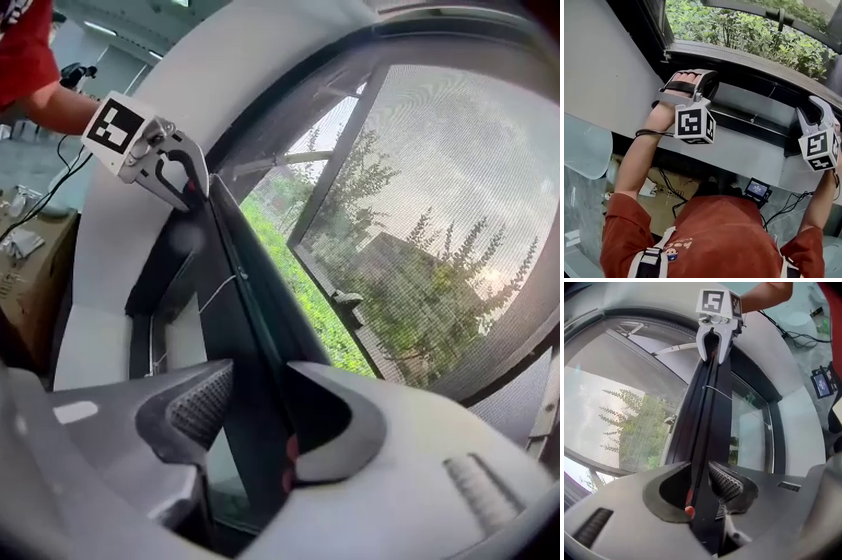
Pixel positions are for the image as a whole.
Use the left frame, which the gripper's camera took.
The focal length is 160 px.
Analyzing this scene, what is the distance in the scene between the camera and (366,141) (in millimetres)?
395

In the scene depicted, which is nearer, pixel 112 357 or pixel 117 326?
pixel 112 357

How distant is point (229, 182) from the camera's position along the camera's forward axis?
1.343ft

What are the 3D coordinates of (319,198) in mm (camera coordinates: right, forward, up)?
(142, 541, 279)

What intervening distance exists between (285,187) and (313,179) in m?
0.10

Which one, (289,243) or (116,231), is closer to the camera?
(116,231)

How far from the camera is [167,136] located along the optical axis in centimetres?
14.5

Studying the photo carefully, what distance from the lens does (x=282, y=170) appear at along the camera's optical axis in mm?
447

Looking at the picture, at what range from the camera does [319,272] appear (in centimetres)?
53.2

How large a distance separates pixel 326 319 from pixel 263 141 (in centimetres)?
59.2

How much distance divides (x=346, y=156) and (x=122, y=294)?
3.116ft

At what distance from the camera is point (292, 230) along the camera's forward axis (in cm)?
60.9

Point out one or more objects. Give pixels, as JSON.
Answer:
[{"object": "bar", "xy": [237, 294]}]

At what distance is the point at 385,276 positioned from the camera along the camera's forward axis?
1.305ft

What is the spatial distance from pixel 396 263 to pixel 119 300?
3.114 ft

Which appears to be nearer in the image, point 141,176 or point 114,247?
point 141,176

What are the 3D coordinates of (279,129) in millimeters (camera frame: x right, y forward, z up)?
(11, 353, 395)

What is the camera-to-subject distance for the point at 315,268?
1.786ft
